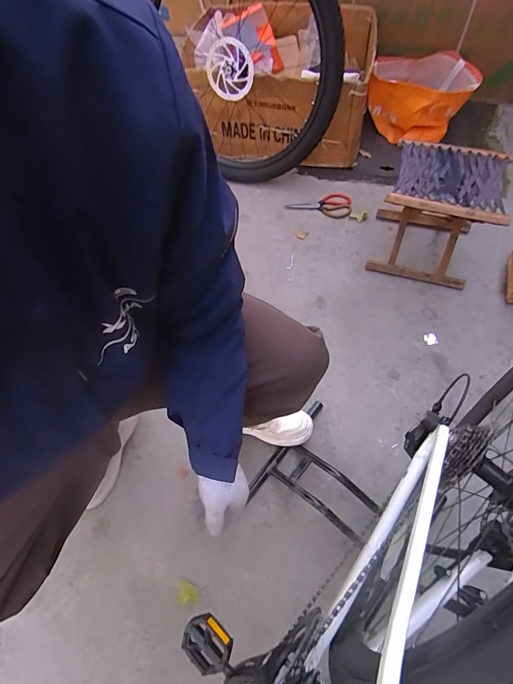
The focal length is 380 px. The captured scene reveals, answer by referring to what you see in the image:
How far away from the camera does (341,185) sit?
140.5cm

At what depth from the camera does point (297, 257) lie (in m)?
1.273

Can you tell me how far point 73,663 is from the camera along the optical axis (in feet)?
2.637

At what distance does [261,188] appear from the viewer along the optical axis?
4.587 ft

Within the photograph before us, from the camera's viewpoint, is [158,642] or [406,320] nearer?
[158,642]

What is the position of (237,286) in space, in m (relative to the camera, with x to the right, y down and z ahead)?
(-0.020, -0.059, 0.401)

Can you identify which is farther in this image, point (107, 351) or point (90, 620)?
point (90, 620)

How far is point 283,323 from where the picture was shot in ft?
1.911

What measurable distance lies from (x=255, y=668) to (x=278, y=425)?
47.3 cm

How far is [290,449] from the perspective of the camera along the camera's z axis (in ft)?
3.125

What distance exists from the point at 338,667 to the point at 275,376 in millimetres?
365

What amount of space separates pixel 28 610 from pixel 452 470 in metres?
0.961

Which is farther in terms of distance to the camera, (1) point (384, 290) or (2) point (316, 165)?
(2) point (316, 165)

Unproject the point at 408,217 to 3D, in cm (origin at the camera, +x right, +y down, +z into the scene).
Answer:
(50.3, -41.3, 124.4)

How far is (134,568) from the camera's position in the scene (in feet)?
2.893

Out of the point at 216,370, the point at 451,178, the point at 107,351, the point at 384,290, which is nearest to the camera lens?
the point at 107,351

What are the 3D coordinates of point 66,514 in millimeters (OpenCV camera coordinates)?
(-336, 306, 666)

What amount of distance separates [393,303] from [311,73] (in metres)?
0.815

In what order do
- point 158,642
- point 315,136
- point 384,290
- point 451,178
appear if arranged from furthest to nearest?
point 315,136 → point 384,290 → point 451,178 → point 158,642

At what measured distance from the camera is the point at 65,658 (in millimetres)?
808

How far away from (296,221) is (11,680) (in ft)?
4.684

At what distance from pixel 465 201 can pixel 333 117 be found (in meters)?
0.576

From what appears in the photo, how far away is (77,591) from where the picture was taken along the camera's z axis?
0.870m
